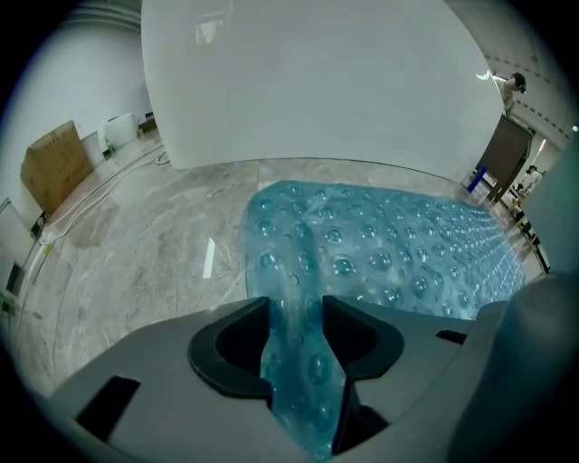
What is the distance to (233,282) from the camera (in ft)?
0.413

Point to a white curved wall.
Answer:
[317,81]

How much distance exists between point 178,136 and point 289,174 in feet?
0.839

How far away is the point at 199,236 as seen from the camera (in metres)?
0.154

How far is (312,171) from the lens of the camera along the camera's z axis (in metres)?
0.266

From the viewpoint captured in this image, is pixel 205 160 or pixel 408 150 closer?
pixel 205 160

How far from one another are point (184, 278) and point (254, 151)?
0.905 ft

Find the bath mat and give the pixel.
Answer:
(389, 243)

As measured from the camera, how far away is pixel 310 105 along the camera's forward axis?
0.217 metres

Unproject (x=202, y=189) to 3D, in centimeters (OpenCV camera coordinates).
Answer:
(-16.0, -7.3, 21.1)

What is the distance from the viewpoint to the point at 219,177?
235 mm

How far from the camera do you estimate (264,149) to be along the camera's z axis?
0.275 meters

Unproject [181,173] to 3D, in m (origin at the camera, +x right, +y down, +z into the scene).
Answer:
(-0.257, -0.133, 0.250)

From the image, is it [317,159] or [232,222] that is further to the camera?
[317,159]

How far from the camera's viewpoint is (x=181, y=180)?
0.230m

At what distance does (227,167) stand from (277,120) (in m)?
0.142

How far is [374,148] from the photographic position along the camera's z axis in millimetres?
307

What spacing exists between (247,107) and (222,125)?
2.44 inches

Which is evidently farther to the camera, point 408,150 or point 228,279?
point 408,150
